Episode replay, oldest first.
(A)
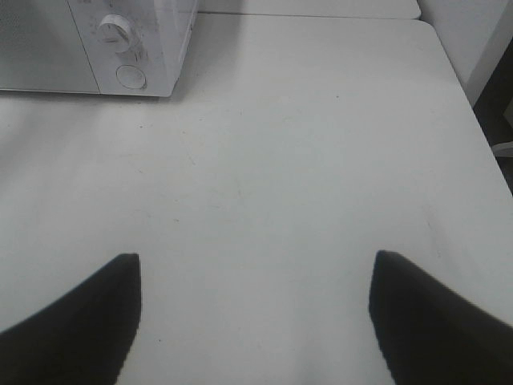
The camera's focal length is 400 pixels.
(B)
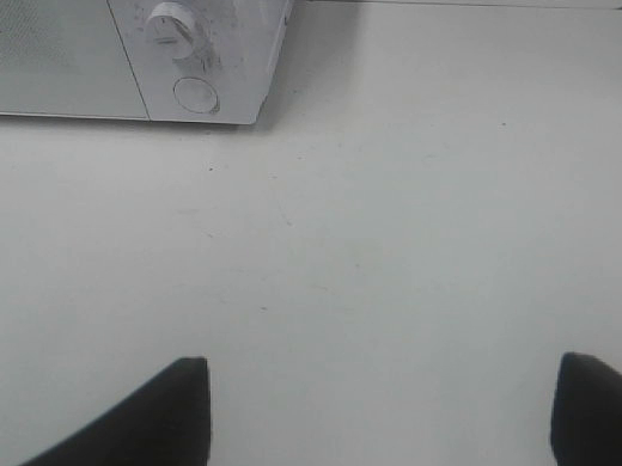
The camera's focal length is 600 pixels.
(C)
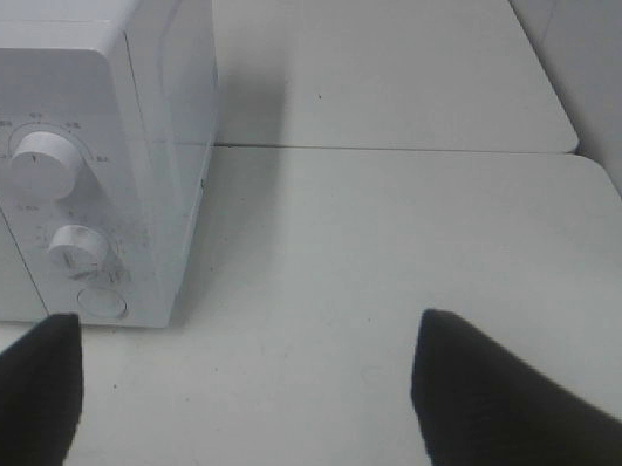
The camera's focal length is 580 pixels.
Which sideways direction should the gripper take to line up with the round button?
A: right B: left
B
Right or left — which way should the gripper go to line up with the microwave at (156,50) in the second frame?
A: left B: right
A
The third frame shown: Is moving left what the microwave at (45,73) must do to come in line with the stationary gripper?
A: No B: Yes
A
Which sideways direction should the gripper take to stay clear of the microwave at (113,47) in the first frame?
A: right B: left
A
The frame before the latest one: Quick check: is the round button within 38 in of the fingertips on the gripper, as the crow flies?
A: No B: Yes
B
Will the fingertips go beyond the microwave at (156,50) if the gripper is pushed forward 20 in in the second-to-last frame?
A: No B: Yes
B
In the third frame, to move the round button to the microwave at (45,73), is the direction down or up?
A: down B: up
B
